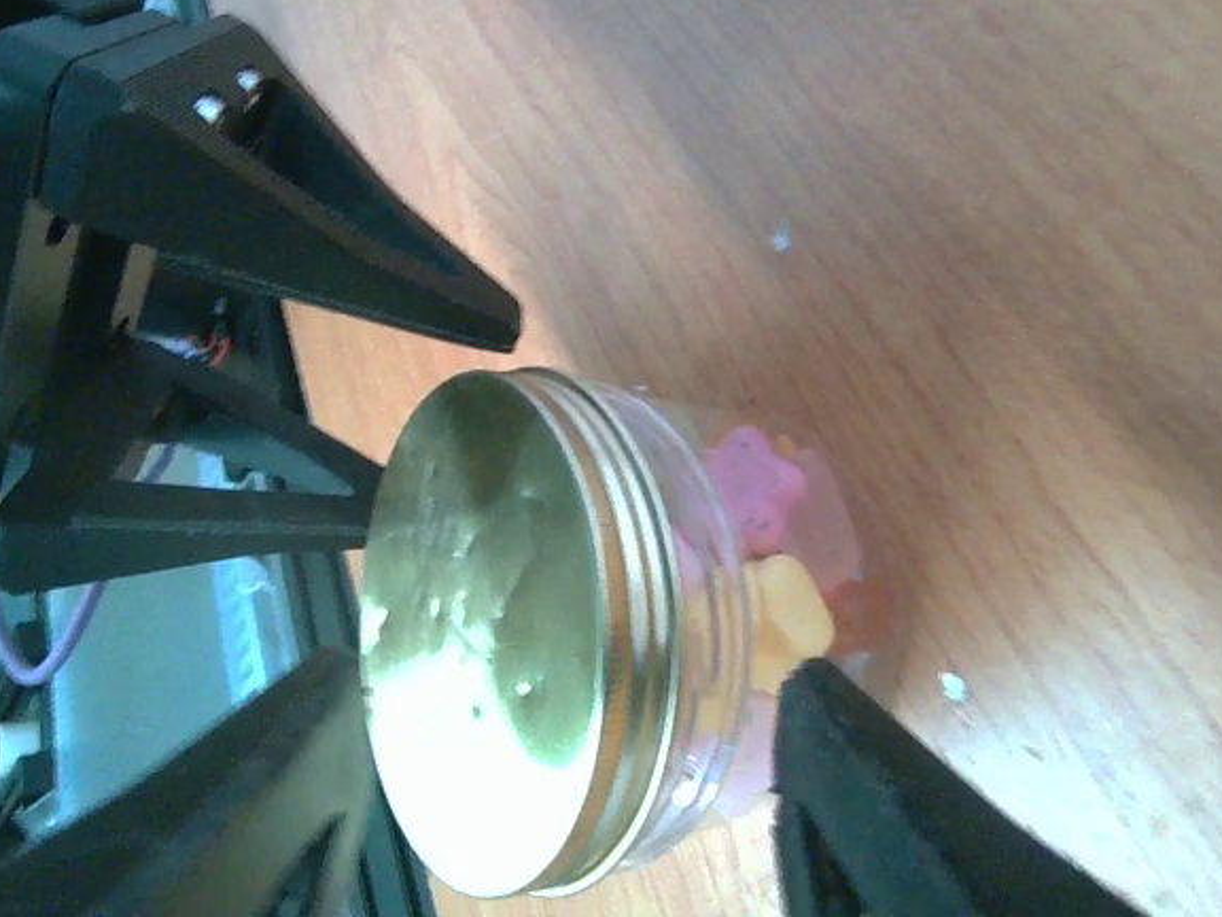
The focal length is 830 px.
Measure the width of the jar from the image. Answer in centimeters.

10.0 centimetres

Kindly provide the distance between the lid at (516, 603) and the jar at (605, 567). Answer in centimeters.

2.0 centimetres

